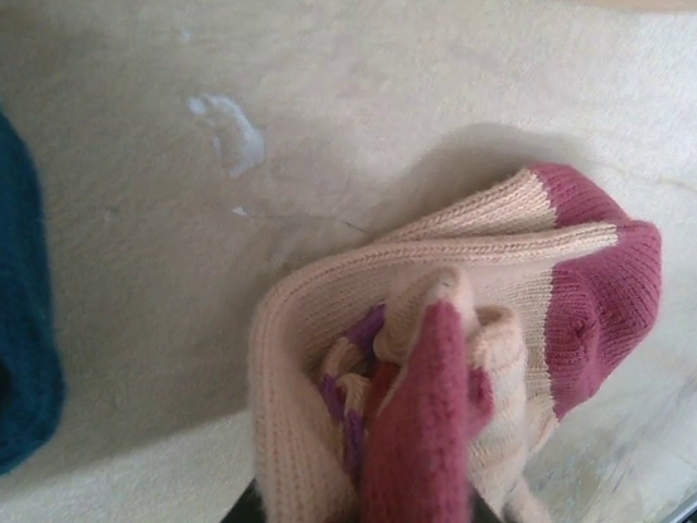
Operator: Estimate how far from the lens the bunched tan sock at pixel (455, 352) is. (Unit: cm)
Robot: Approximately 7.2 cm.
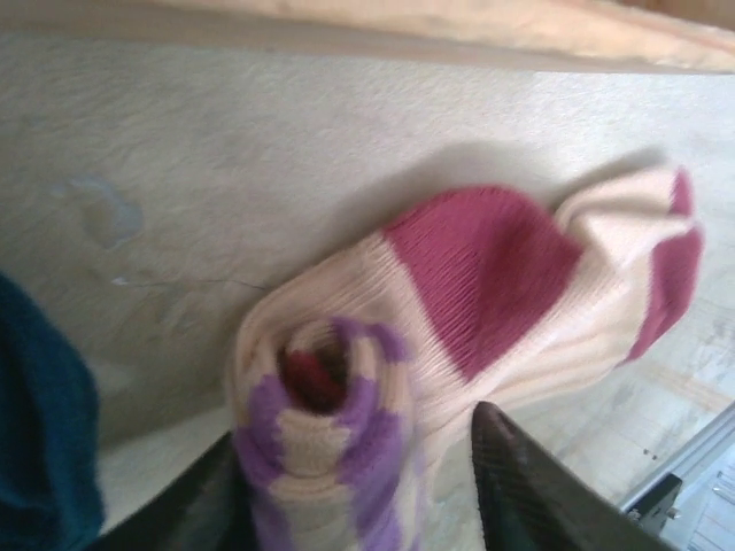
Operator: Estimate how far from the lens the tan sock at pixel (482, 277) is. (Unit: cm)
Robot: Approximately 11.1 cm.
